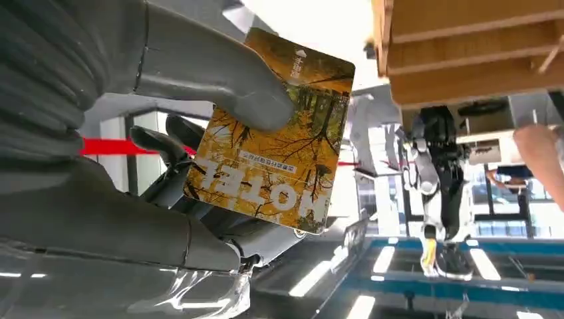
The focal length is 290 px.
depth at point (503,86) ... 8.3 inches
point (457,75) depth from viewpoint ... 8.7 inches
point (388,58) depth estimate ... 7.9 inches
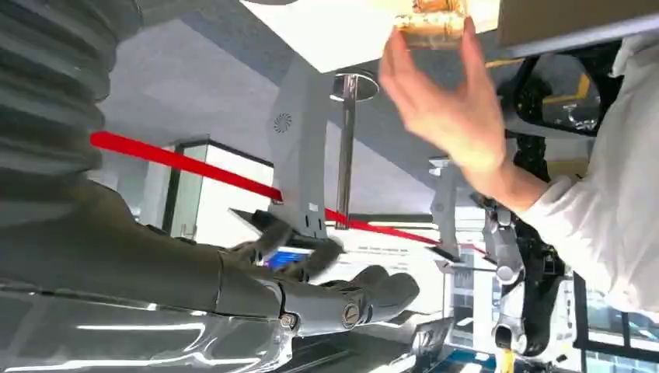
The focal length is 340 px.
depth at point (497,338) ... 59.0 inches
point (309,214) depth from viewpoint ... 53.6 inches
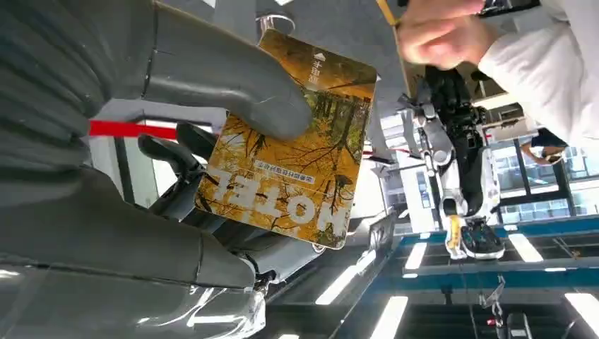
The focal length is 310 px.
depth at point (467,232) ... 72.6 inches
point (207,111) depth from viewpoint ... 137.7 inches
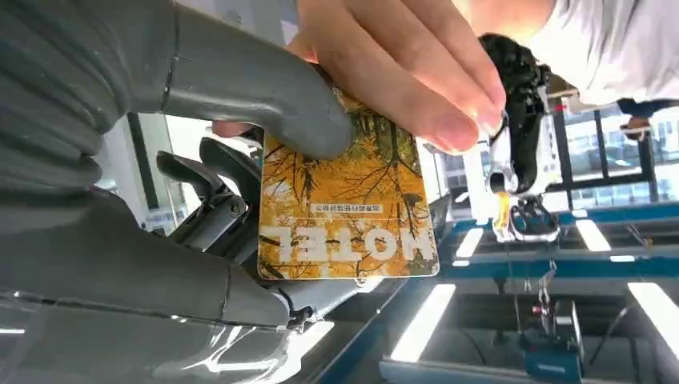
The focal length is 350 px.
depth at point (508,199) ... 70.7 inches
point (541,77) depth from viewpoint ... 68.0 inches
